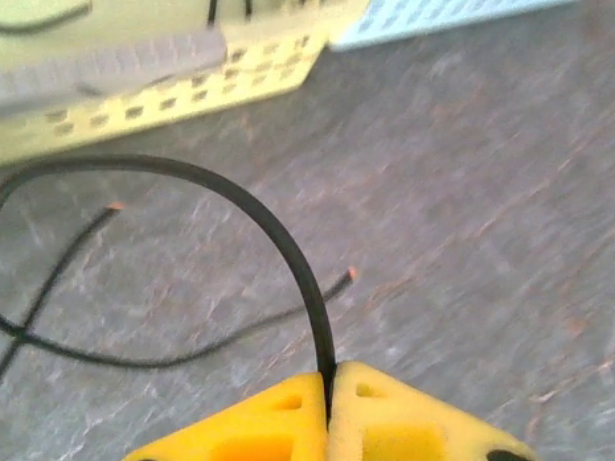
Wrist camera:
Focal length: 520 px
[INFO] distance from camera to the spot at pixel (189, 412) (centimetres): 22.8
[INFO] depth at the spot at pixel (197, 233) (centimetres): 24.6
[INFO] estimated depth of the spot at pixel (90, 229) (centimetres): 23.7
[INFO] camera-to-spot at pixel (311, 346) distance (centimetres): 24.5
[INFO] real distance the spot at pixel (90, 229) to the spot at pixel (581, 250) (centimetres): 25.7
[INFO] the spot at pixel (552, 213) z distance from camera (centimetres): 28.9
